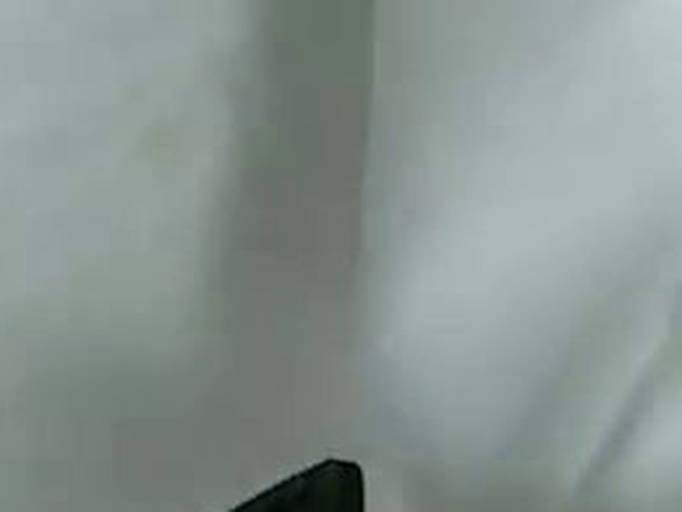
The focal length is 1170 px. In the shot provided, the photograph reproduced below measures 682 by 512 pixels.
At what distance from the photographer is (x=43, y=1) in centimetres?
15.3

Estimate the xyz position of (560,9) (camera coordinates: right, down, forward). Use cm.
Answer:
(2.7, -3.1, 14.7)

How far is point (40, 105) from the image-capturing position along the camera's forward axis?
5.97 inches

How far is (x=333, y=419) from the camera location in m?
0.15

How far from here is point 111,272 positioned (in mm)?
150

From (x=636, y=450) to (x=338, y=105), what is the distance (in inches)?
2.28

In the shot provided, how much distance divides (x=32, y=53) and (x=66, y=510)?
2.25 inches

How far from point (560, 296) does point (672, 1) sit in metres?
0.04

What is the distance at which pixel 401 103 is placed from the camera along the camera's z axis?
14.8 cm

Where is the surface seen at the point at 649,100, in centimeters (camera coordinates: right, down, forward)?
(3.9, -2.0, 14.8)

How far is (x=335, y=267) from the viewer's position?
0.15 m

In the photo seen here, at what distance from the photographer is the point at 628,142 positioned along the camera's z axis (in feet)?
0.49

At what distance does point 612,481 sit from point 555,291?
0.084 ft

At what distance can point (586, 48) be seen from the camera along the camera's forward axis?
5.78 inches

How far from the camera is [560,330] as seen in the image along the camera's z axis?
5.84 inches

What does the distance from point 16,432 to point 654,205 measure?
8.5 cm

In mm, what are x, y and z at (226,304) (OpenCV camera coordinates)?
(-14, 6, 149)

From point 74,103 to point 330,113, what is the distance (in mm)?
32
